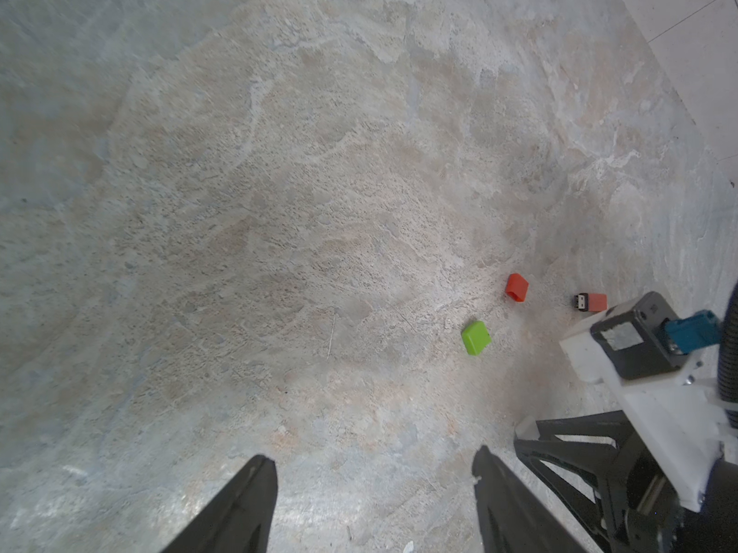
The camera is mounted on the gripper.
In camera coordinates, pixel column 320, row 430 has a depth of 15.9 cm.
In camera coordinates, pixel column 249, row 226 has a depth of 15.1 cm.
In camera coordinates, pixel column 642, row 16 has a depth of 38.5 cm.
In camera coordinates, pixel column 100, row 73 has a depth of 12.9 cm.
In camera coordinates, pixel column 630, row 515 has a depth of 15.2 cm.
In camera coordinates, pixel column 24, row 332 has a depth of 11.2 cm.
